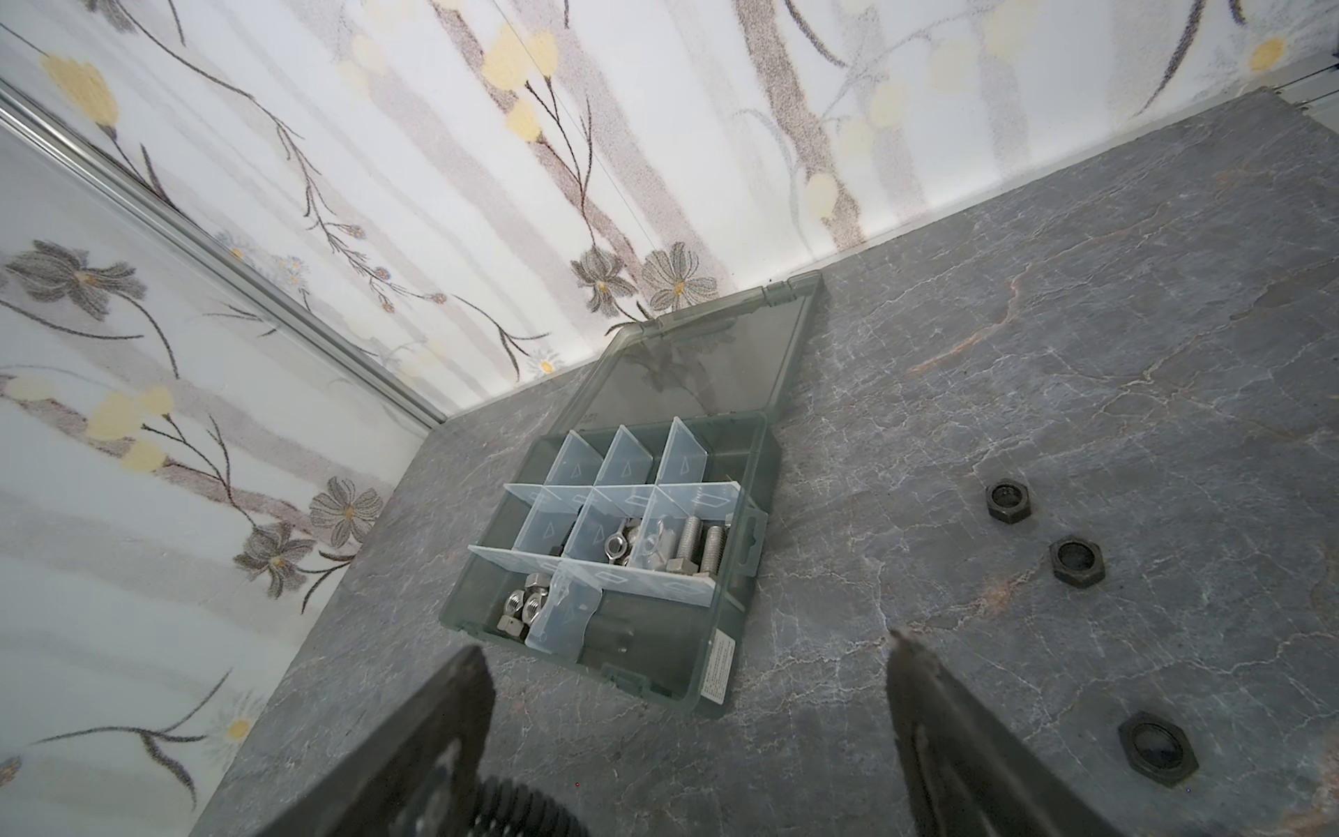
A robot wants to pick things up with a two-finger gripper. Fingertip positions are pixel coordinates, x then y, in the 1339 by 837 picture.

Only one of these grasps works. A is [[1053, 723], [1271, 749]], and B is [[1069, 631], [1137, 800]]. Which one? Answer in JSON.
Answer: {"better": "A", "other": "slips"}

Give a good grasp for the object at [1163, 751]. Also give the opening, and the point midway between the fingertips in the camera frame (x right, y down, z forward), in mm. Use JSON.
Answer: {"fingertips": [[1088, 713], [1239, 794]], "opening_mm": 45, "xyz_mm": [192, 134, 193]}

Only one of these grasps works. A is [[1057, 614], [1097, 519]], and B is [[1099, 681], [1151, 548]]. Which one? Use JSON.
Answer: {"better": "A", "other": "misses"}

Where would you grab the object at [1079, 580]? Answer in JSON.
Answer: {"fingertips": [[1027, 561], [1134, 571]]}

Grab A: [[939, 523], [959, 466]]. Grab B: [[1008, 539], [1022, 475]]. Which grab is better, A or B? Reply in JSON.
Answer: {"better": "B", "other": "misses"}

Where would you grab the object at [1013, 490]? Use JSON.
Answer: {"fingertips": [[966, 510], [1054, 502]]}

